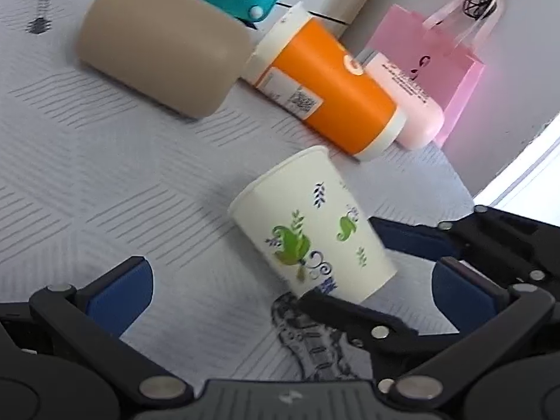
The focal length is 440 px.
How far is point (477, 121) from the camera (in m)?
0.924
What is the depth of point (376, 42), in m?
1.071
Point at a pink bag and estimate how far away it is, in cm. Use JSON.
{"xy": [433, 50], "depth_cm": 96.4}
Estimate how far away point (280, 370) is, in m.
0.203
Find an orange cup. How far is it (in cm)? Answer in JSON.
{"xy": [300, 65], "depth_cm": 33.5}
